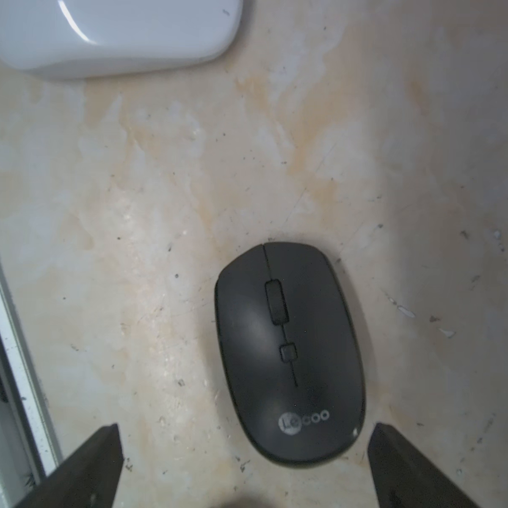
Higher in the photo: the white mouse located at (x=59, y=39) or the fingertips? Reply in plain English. In the photo, the white mouse located at (x=59, y=39) appears higher than the fingertips.
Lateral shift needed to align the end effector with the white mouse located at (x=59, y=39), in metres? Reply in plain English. The arm's lateral step to align the jaws with the white mouse located at (x=59, y=39) is 0.070 m to the left.
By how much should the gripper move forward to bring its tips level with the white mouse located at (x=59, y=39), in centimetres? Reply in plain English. Looking down the gripper's axis, the fingertips are behind the white mouse located at (x=59, y=39) by 6.5 cm.
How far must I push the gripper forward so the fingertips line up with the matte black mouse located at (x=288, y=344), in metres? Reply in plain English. The forward distance from the fingertips along the gripper's axis to the matte black mouse located at (x=288, y=344) is 0.026 m.
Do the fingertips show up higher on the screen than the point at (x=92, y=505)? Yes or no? Yes.
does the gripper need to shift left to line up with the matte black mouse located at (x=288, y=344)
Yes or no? No.
